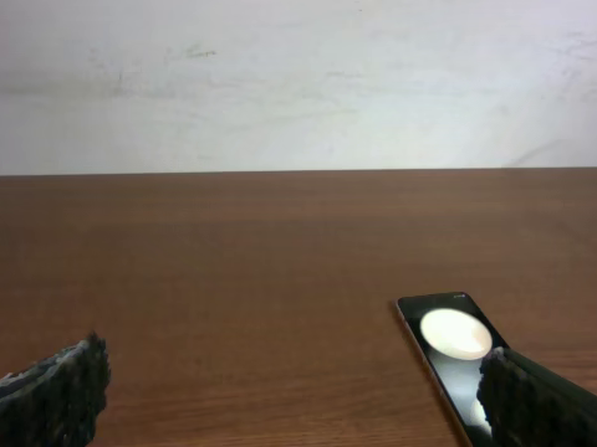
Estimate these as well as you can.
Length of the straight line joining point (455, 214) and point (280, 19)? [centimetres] Approximately 33.7cm
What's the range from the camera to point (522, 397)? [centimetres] Approximately 8.2cm
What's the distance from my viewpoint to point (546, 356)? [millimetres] Approximately 317mm
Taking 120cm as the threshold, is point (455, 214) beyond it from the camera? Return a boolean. False
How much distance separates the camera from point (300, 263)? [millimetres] Approximately 415mm
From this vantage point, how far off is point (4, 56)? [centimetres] Approximately 50.3cm
